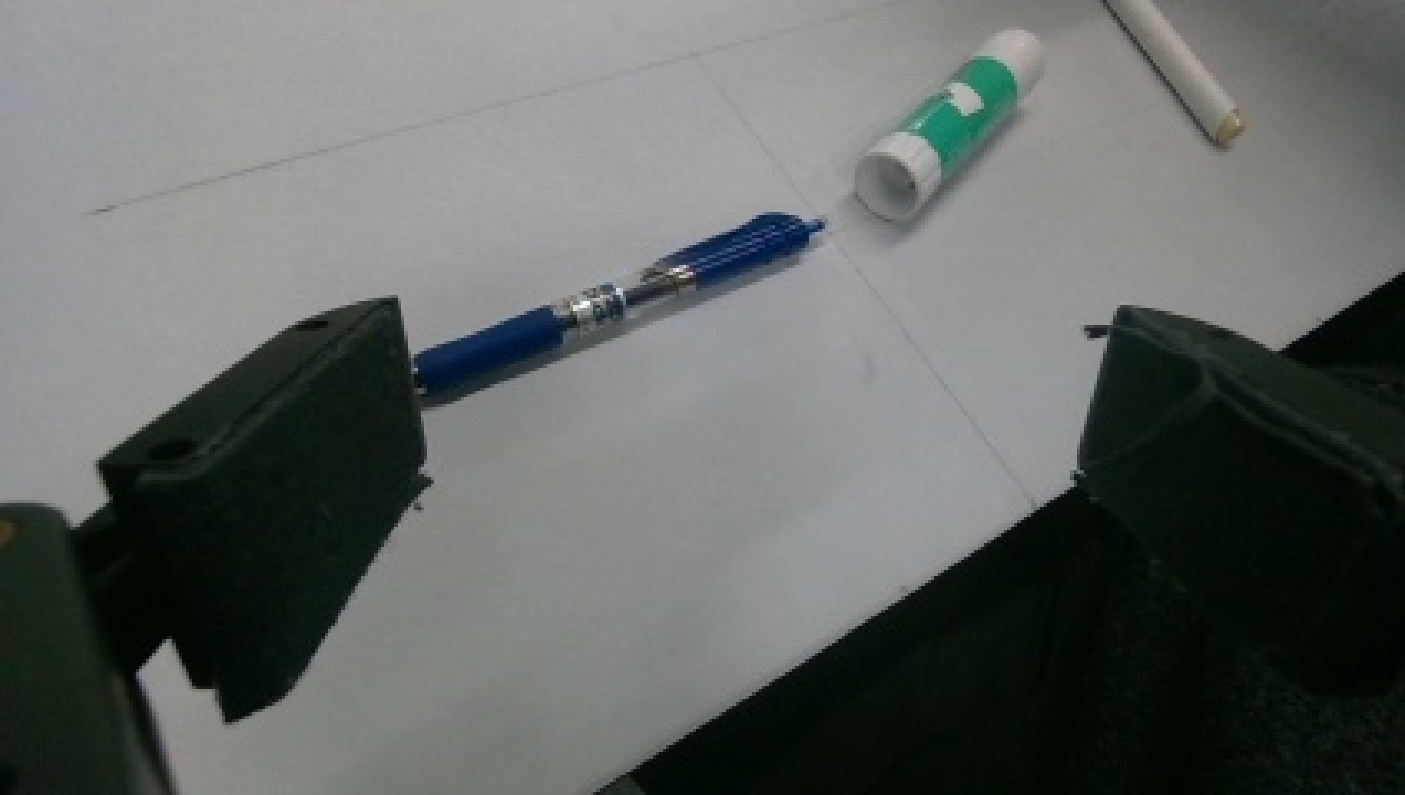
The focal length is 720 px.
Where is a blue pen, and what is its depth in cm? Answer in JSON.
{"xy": [730, 256], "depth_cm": 21.9}
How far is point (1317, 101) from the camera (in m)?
0.322
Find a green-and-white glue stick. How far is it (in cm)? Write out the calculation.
Position in the image: (919, 157)
Edge pixels: (930, 99), (976, 146)
Apparent span = √((976 − 930)² + (146 − 99)²) = 66 px
Actual span ≈ 2.3 cm
Depth = focal length × actual span / apparent span = 720 × 2.3 / 66 = 25.1 cm
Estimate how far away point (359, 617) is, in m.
0.164
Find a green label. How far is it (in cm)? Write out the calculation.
Position in the image: (959, 117)
Edge pixels: (945, 90), (985, 130)
Apparent span = √((985 − 945)² + (130 − 90)²) = 57 px
Actual span ≈ 1.9 cm
Depth = focal length × actual span / apparent span = 720 × 1.9 / 57 = 24.0 cm
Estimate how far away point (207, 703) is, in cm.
15.1
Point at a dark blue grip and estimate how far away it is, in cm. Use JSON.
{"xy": [455, 362], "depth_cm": 18.7}
